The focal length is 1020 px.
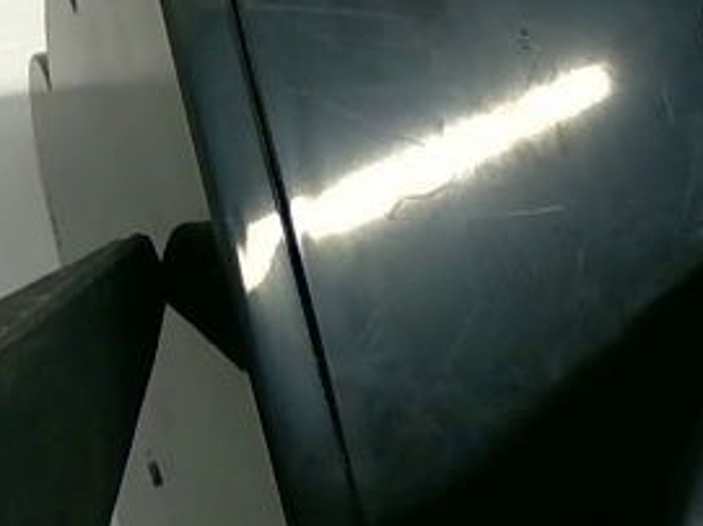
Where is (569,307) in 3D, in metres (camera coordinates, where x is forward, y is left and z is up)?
(0.131, -0.028, -0.006)

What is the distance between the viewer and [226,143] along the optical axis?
0.119 metres

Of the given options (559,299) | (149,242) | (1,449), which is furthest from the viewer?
(149,242)

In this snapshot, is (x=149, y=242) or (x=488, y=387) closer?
(x=488, y=387)

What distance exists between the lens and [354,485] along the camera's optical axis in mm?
120

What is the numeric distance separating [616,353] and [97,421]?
6.6 centimetres

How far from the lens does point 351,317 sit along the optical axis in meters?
0.121

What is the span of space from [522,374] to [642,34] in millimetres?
51

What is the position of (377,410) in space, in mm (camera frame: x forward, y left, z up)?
(121, -3, -17)

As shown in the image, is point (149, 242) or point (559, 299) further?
point (149, 242)

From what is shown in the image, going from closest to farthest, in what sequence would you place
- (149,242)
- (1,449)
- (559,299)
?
(1,449) → (559,299) → (149,242)

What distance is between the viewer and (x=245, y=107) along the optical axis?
120mm

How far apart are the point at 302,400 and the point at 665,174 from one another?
0.192ft

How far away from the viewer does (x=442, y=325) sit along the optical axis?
125 millimetres

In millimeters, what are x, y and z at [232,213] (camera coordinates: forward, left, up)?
(119, 13, 6)

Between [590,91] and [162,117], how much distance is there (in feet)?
0.183

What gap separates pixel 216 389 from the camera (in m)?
0.138

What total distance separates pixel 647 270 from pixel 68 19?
0.369 feet

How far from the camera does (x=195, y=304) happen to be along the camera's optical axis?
0.453 feet

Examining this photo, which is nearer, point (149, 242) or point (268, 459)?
point (268, 459)

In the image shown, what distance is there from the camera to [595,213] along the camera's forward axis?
13.3cm

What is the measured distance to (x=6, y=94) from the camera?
29.5 cm
